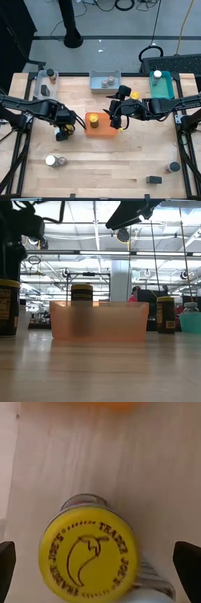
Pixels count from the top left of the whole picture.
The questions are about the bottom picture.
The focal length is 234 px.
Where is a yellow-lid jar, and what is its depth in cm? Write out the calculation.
Pixel: (87, 562)
Edge pixels: (38, 557), (137, 552)
Span in the image = sqrt((137 - 38)^2 + (557 - 552)^2) = 99 px
Real span: about 4.6 cm
Distance from the camera = focal length * real span / span in the image = 234 * 4.6 / 99 = 10.9 cm
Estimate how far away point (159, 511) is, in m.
0.21
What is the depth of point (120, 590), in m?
0.11
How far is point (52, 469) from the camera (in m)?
0.21
